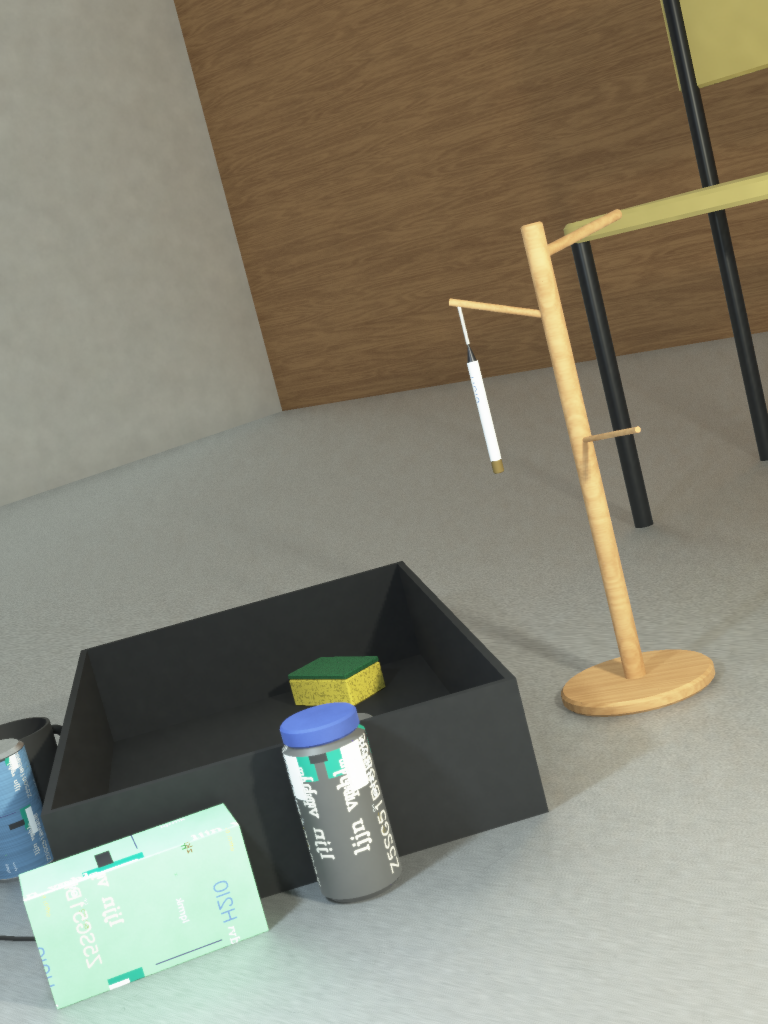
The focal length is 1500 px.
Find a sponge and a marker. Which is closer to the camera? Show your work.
Sponge: at (337, 680), depth ≈ 169.3 cm
Marker: at (484, 412), depth ≈ 148.4 cm
Depths: 148.4 < 169.3
Closer: marker
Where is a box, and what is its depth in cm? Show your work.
Position in the image: (142, 904)
Endpoints: (37, 942), (250, 868)
Size in pixels = √((250 − 37)² + (942 − 868)²) = 225 px
Actual size ≈ 16.7 cm
Depth = focal length × actual size / size in pixels = 1500 × 16.7 / 225 = 111.3 cm
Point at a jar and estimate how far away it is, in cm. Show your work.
Position in the image: (340, 802)
Endpoints: (314, 706), (366, 898)
Size in pixels = √((366 − 314)² + (898 − 706)²) = 199 px
Actual size ≈ 15.5 cm
Depth = focal length × actual size / size in pixels = 1500 × 15.5 / 199 = 116.8 cm
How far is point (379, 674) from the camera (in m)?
1.725
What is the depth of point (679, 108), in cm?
434.0
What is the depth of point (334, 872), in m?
1.172
